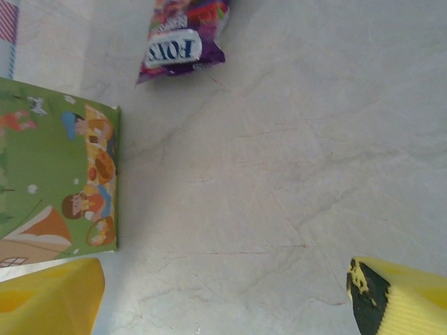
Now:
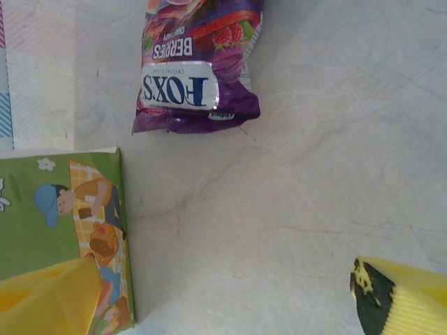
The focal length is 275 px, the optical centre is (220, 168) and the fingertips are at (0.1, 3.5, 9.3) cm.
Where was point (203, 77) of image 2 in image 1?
[192, 40]
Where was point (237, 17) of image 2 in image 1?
[214, 6]
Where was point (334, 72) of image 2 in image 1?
[268, 41]
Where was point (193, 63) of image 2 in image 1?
[186, 31]
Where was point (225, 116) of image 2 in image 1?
[203, 67]
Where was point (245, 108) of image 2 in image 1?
[217, 58]
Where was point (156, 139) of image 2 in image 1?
[150, 95]
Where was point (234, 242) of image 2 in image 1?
[204, 156]
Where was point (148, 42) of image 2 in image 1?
[155, 24]
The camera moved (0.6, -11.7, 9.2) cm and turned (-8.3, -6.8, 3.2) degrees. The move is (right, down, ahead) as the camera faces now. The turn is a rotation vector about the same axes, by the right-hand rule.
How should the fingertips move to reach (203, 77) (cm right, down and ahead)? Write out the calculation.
In image 1: (192, 40)
Lens distortion: small
With the camera's turn undone = (192, 40) rotated by (8.3, 6.8, -3.2) degrees = (215, -10)
Disparity in y = -10 - 77 = -87 px
Pixels from centre = -10 - 168 = -178 px
Depth = (focal length · move down - pixels from centre · move ahead) / disparity = (275 · (-11.7) - (-178) · 9.2) / (-87) = (-3217.5 - (-1637.6)) / (-87) = -1579.9 / (-87) = 18.2 cm
Right of the camera = (x - centre x) · depth / focal length = (203 - 220) · 18.2 / 275 = -1.1 cm
Down from the camera = (y - centre y) · depth / focal length = (77 - 168) · 18.2 / 275 = -6.0 cm
From the fingertips = (right, down, depth) - fingertips = (-1.1, -6.0, 18.2) - (0.1, 3.5, 9.3) = (-1.2, -9.5, 8.9) cm
Between the fingers? no
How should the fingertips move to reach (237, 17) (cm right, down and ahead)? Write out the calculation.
In image 1: (214, 6)
Lens distortion: small
With the camera's turn undone = (214, 6) rotated by (8.3, 6.8, -3.2) degrees = (237, -54)
Disparity in y = -54 - 17 = -71 px
Pixels from centre = -54 - 168 = -222 px
Depth = (focal length · move down - pixels from centre · move ahead) / disparity = (275 · (-11.7) - (-222) · 9.2) / (-71) = (-3217.5 - (-2042.4)) / (-71) = -1175.1 / (-71) = 16.6 cm
Right of the camera = (x - centre x) · depth / focal length = (237 - 220) · 16.6 / 275 = 1.0 cm
Down from the camera = (y - centre y) · depth / focal length = (17 - 168) · 16.6 / 275 = -9.1 cm
From the fingertips = (right, down, depth) - fingertips = (1.0, -9.1, 16.6) - (0.1, 3.5, 9.3) = (0.9, -12.6, 7.3) cm
Between the fingers? no
